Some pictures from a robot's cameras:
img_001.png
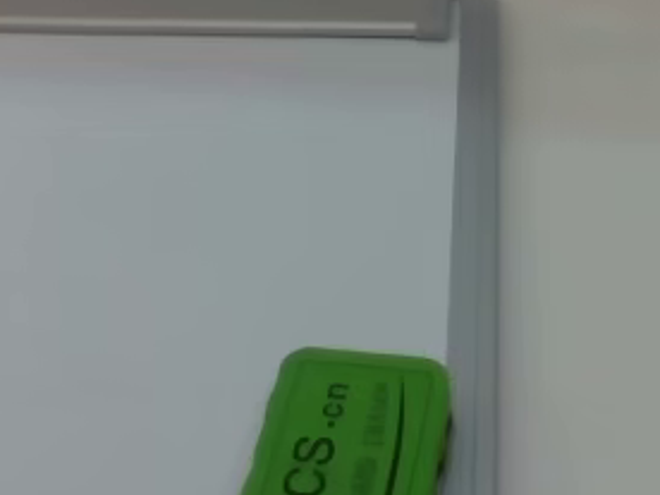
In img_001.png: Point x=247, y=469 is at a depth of 481 mm.
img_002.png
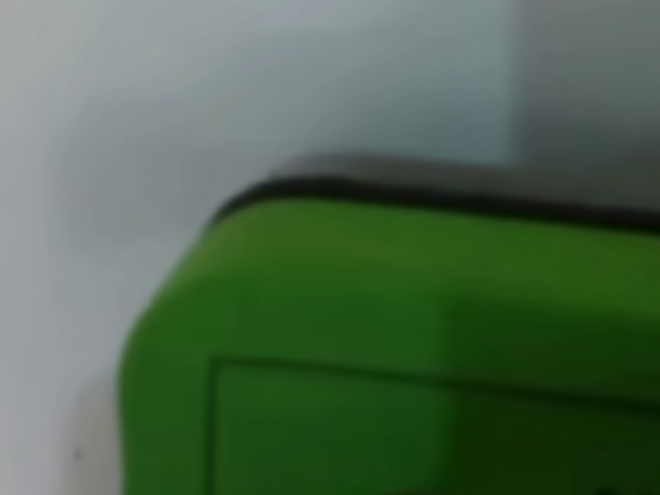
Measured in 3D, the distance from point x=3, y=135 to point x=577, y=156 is 54 mm.
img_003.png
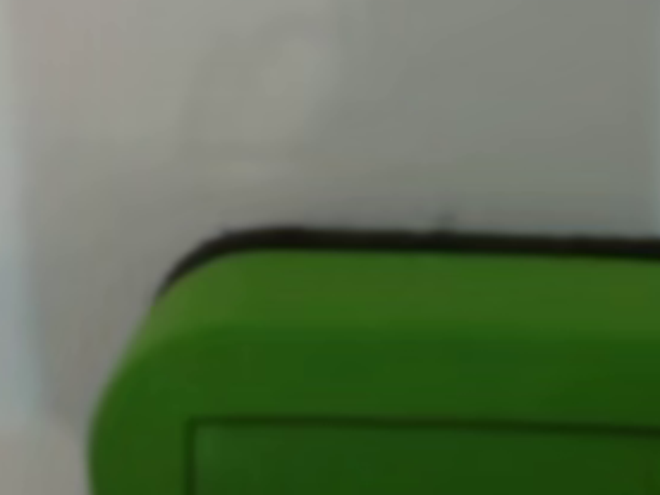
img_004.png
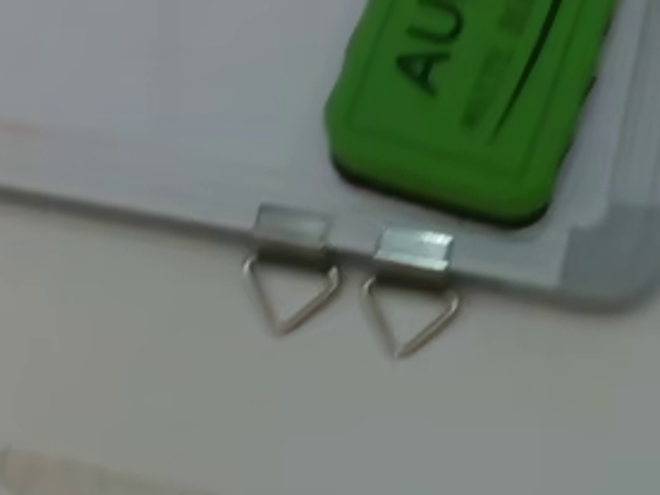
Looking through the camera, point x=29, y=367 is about 370 mm away.
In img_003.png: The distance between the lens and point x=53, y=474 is 123 mm.
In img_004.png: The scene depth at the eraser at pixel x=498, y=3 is 363 mm.
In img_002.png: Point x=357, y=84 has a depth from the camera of 133 mm.
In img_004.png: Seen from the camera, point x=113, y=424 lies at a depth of 363 mm.
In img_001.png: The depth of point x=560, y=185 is 570 mm.
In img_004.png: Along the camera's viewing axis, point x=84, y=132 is 388 mm out.
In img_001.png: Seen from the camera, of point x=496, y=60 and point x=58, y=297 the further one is point x=496, y=60.
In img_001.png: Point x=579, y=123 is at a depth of 597 mm.
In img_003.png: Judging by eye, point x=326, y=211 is 111 mm from the camera.
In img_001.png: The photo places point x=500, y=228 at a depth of 555 mm.
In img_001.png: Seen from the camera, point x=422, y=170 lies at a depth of 580 mm.
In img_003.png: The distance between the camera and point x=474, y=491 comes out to 89 mm.
